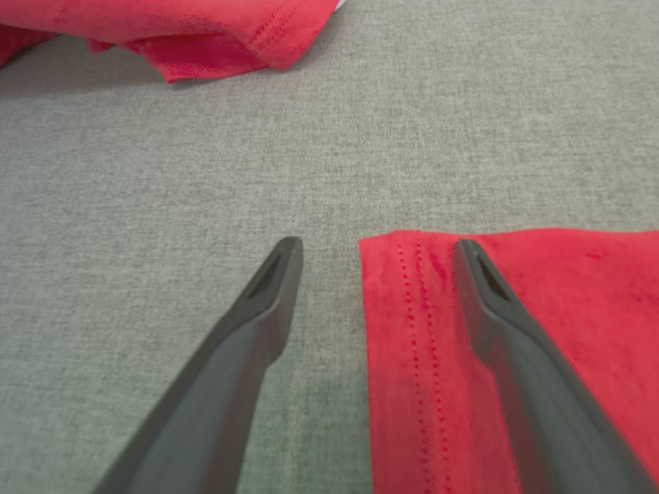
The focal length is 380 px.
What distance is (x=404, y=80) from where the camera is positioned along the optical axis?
0.14 m

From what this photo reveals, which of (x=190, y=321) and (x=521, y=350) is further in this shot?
(x=190, y=321)

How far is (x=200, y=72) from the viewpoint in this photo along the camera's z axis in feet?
0.52

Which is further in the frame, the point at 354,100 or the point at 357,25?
the point at 357,25

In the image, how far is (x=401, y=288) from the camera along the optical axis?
4.29 inches

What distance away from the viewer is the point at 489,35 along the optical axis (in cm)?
15.1

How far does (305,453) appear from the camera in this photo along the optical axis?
3.94 inches

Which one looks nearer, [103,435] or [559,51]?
[103,435]

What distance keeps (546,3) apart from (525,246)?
0.13 meters

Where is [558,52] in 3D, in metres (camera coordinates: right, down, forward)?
(0.093, -0.079, 0.141)

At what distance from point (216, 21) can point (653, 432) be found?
0.604 ft

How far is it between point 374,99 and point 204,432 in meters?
0.12

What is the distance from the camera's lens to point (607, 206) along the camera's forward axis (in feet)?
0.36

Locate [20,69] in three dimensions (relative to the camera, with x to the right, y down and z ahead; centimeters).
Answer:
(-15.6, -8.9, 19.2)

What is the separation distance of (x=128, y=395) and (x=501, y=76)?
169 mm

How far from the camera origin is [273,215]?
12.9 cm

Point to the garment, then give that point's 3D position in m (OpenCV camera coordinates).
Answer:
(641, 312), at (0.086, 0.018, 0.096)

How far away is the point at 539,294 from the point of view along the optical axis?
0.10m
